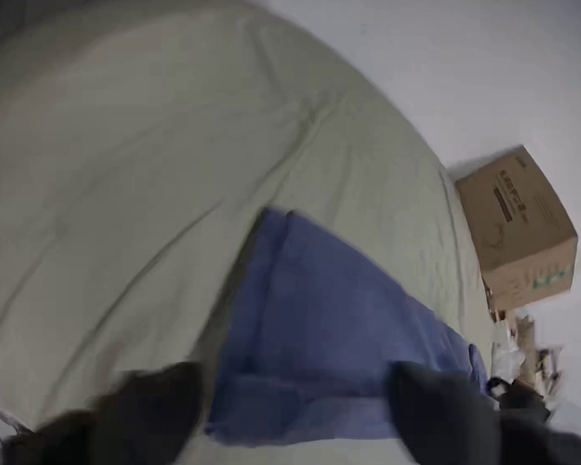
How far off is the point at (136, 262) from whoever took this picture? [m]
0.126 m or so.
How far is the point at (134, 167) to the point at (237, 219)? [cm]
It comes to 9.2 cm.
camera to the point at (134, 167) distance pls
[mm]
Its depth is about 151 mm.
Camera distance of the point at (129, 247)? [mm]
The point at (129, 247) sits about 127 mm away.
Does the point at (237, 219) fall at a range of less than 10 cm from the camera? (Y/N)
N
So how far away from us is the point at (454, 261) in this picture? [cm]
Close to 55.1 cm.
